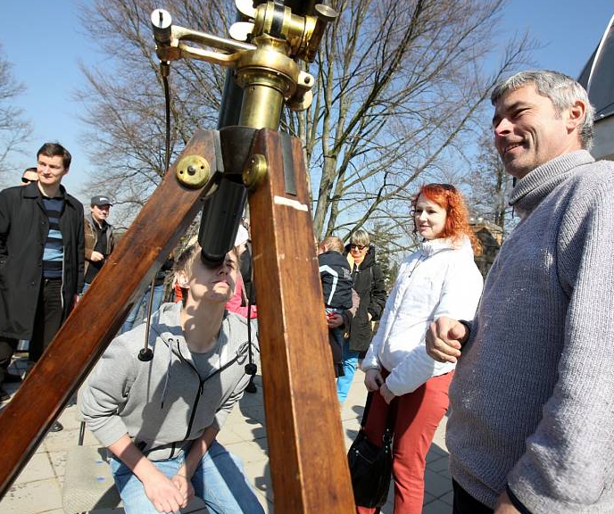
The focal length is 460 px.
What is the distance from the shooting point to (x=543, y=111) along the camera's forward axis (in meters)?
1.35

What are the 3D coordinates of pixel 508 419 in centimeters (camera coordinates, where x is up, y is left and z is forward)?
(-41, -51, 116)

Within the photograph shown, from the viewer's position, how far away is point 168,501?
1.71m

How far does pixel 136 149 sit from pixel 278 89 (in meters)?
13.0

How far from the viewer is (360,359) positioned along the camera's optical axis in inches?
317

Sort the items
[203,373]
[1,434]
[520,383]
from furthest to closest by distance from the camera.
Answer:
[203,373] → [520,383] → [1,434]

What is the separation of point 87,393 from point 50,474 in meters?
1.84

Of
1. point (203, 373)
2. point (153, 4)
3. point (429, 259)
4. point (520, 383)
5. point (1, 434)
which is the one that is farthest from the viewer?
point (153, 4)

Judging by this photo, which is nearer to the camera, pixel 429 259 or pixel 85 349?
pixel 85 349

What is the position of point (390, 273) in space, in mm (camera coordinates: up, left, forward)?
(-549, -2771, 15326)

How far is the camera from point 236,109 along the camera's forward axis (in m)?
1.18

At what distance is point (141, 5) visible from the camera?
32.9 ft

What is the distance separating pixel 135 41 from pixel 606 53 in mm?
9444

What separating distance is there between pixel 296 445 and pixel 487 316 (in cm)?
85

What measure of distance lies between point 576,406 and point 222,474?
1.52 metres

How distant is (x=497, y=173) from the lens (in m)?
23.9

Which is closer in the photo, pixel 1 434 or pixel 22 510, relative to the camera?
pixel 1 434

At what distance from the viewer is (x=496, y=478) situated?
1.18 meters

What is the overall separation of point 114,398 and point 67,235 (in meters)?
2.49

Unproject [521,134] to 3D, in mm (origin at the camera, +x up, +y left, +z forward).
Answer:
(370, -648, 1386)

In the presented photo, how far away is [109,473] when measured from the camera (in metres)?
2.06

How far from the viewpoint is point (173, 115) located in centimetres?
1127

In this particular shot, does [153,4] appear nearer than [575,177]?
No
